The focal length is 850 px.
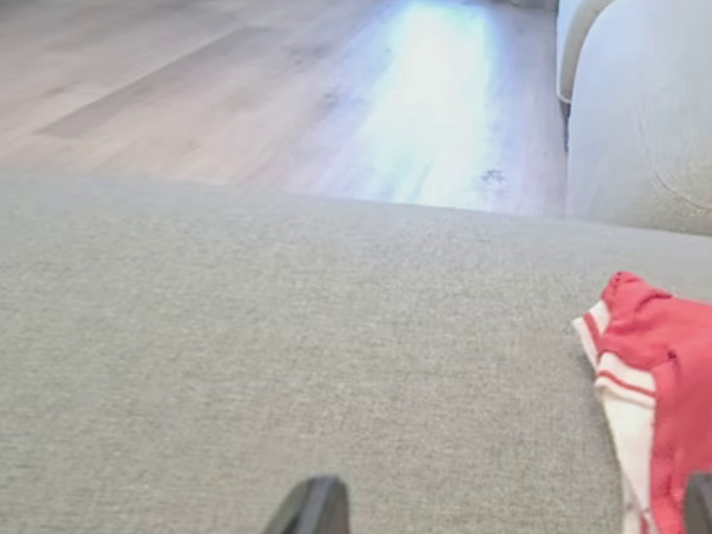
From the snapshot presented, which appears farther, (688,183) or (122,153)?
(122,153)

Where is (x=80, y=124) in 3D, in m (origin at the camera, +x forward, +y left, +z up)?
(1.801, 0.510, 0.259)

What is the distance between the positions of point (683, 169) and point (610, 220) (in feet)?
0.252

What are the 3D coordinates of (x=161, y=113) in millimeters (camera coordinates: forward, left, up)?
(1903, 383, 299)

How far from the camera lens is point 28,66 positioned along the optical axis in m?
2.179

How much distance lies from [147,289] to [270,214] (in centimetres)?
9.8

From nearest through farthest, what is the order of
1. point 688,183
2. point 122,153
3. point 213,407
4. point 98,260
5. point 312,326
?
point 213,407
point 312,326
point 98,260
point 688,183
point 122,153

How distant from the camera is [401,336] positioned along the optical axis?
29.6 cm

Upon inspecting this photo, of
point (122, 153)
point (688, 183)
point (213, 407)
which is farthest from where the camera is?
point (122, 153)

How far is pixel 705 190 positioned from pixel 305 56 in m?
1.933

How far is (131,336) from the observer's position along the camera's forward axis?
0.980ft

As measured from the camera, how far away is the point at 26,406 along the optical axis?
0.263 meters

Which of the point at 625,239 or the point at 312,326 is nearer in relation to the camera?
the point at 312,326

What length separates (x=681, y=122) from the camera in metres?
0.733

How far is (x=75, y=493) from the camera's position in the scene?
227 mm

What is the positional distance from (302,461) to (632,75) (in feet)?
2.730

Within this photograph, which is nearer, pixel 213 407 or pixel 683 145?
pixel 213 407

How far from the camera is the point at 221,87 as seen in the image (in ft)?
6.939

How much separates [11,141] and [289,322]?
4.964 ft

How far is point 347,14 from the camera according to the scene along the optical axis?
9.977 ft

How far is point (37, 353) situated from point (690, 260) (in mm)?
266

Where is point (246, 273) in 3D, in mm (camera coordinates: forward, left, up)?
(347, 41, -4)

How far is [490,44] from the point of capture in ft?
9.230
